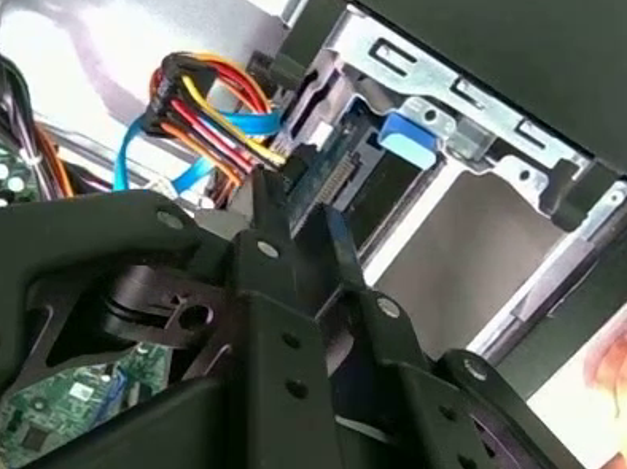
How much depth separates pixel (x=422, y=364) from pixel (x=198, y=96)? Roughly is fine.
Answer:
Approx. 6 cm.
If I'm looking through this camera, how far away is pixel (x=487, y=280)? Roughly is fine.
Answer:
Approx. 26 cm.
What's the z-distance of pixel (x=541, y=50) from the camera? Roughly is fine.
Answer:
Approx. 16 cm.
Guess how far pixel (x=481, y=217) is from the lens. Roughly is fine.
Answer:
Approx. 28 cm.
